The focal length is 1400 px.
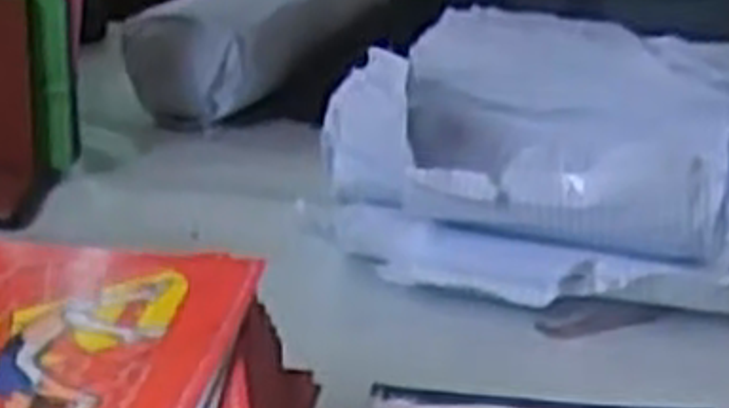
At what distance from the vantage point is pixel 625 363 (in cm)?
77.8

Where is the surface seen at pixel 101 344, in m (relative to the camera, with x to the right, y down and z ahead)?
(-0.105, 0.056, 0.554)

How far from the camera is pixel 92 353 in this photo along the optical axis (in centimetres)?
54.8

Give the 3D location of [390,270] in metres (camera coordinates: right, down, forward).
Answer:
(0.015, 0.039, 0.822)

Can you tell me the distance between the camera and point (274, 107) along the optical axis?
1.10m

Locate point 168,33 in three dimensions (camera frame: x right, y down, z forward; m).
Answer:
(-0.145, -0.126, 1.022)

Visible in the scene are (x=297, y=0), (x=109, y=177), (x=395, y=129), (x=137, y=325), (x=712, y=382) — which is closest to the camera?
(x=137, y=325)

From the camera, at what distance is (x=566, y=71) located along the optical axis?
0.96m

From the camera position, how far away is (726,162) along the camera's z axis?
922 mm

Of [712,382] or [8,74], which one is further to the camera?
[8,74]

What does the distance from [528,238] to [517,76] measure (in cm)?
19.6

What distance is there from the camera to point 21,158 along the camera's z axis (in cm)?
93.5

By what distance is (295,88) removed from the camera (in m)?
1.10

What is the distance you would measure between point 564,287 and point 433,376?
8.9 cm

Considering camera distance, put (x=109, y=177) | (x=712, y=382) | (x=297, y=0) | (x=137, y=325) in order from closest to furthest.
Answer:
(x=137, y=325)
(x=712, y=382)
(x=109, y=177)
(x=297, y=0)

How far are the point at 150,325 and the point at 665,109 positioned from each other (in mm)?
472

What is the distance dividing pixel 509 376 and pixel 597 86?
0.880 ft

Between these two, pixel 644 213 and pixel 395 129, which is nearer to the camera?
pixel 644 213

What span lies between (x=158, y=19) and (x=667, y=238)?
431 millimetres

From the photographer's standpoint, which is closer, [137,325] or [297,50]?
[137,325]

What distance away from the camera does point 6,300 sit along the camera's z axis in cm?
59.3

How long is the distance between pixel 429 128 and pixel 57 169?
26.7 centimetres

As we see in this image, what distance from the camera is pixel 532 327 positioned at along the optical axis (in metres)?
0.80
